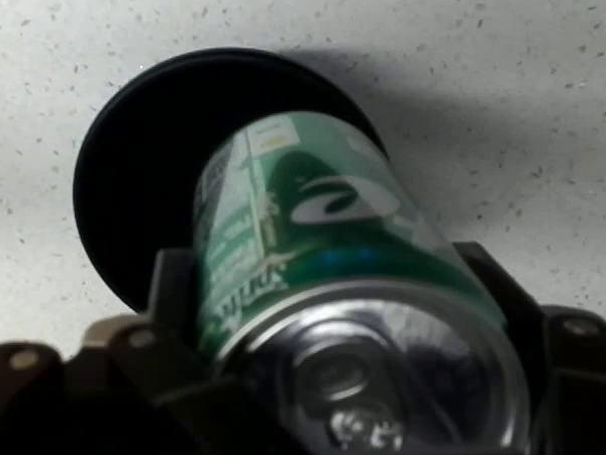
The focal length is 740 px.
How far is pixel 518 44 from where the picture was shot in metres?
0.318

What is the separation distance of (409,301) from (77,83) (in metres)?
0.233

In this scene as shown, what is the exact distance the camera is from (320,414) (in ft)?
0.437

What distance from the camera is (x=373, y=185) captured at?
160 mm

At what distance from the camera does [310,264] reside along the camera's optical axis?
5.21 inches

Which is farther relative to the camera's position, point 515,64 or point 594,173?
point 594,173

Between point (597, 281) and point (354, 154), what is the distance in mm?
231

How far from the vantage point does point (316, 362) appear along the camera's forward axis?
0.431ft

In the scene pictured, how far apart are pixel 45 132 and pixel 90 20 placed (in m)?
0.057

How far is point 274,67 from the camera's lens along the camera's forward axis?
0.840 feet

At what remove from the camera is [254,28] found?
1.015 ft

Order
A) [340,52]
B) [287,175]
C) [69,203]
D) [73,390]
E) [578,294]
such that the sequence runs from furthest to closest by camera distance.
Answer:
[578,294] > [69,203] > [340,52] > [287,175] > [73,390]

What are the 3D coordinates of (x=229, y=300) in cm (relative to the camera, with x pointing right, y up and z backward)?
(-1.4, -1.4, -13.7)

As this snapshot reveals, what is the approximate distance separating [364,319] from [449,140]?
218mm

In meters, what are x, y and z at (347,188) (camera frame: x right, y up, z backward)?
(0.009, 0.008, -0.156)

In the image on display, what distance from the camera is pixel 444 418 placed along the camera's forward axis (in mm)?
136

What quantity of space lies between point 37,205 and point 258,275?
0.238m

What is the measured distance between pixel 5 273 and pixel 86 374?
0.878ft

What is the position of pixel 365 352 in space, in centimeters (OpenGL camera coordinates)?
(1.0, -2.2, -13.2)

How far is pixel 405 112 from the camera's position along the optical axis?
12.94 inches

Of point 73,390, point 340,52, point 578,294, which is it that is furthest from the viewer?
point 578,294

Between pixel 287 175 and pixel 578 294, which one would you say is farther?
pixel 578 294

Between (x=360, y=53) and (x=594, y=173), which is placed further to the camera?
(x=594, y=173)
